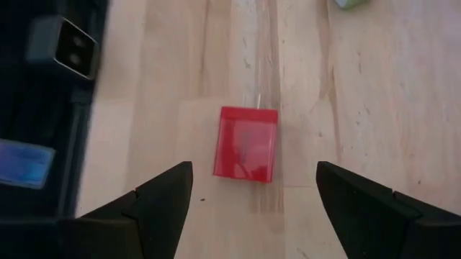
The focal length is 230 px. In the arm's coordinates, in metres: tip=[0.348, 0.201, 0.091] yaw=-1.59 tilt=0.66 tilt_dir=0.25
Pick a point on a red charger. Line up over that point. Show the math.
Red charger: at (245, 150)
Spot straight below the gripper: (263, 178)
Gap right in the picture ≈ -0.011 m
Gap up in the picture ≈ 0.021 m
Picture right, in the arm's axes = (cos(yaw), sin(yaw)) = (cos(-1.59), sin(-1.59)) = (-0.019, -1.000)
Picture up, in the arm's axes = (-sin(yaw), cos(yaw)) = (1.000, -0.019)
Move = gap right × picture right + gap up × picture up = -0.011 × (-0.019, -1.000) + 0.021 × (1.000, -0.019) = (0.021, 0.011) m
New position = tip + move = (0.348, 0.201) + (0.021, 0.011) = (0.369, 0.212) m
Distance to move = √(0.021² + 0.011²) = 0.024 m
Lined up before the move (within 0.02 m)? 0.024 ≥ 0.02, so no
